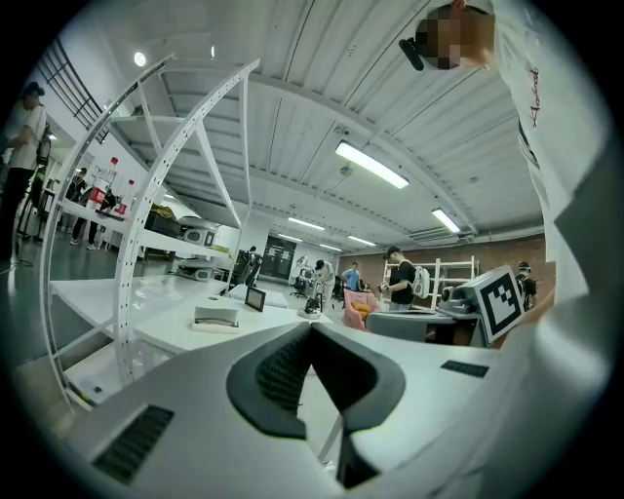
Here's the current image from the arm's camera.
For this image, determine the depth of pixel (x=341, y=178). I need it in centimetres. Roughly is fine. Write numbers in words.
Two hundred sixty-six centimetres.
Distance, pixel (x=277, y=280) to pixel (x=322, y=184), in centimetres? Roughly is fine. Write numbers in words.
Three hundred seventeen centimetres.
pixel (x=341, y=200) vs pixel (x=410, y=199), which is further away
Pixel (x=341, y=200).
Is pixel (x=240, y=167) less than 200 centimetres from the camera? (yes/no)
Yes.
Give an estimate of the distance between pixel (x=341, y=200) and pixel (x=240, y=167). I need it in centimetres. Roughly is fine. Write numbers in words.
Two hundred fifty-seven centimetres.
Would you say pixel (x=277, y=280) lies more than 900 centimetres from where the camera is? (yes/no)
No.
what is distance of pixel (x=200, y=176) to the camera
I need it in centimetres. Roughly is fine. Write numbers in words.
Seventy-three centimetres.
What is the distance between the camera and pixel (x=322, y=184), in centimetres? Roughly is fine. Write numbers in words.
Two hundred ninety-eight centimetres.
